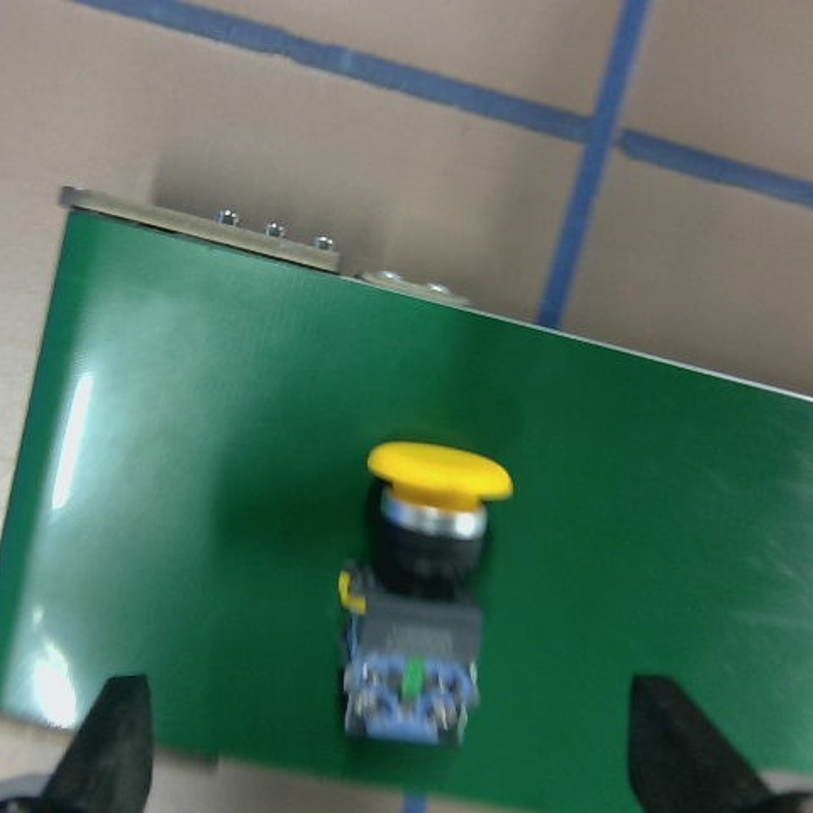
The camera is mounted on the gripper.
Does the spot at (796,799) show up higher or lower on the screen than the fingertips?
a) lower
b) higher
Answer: a
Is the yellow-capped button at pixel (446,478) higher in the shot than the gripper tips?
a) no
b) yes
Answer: b
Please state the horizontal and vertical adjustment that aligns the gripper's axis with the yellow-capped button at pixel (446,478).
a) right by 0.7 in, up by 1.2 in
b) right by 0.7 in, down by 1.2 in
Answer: a
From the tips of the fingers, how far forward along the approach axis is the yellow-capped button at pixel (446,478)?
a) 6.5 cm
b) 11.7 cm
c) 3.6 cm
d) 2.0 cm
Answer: a
